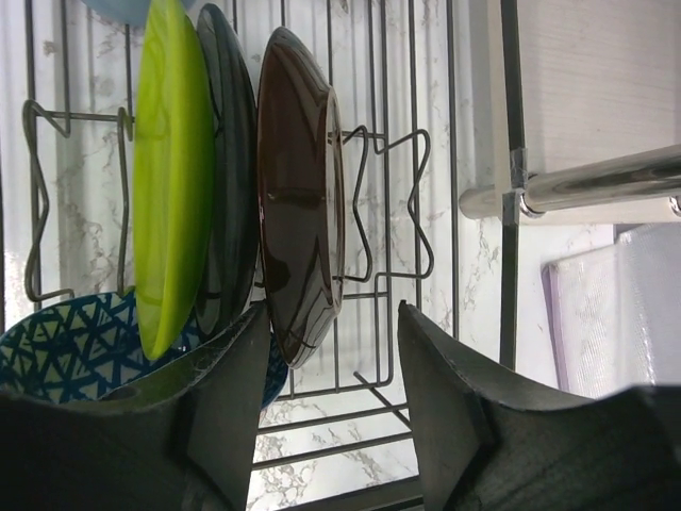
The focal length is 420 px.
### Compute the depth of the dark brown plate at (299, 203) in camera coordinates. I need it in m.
~0.140 m

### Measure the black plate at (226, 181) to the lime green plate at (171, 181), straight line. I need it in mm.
~17 mm

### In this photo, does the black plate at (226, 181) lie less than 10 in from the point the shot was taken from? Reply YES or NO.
YES

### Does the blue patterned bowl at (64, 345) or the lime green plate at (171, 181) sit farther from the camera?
the blue patterned bowl

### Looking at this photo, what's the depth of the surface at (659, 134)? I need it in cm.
~32.5 cm

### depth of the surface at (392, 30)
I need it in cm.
~31.4 cm

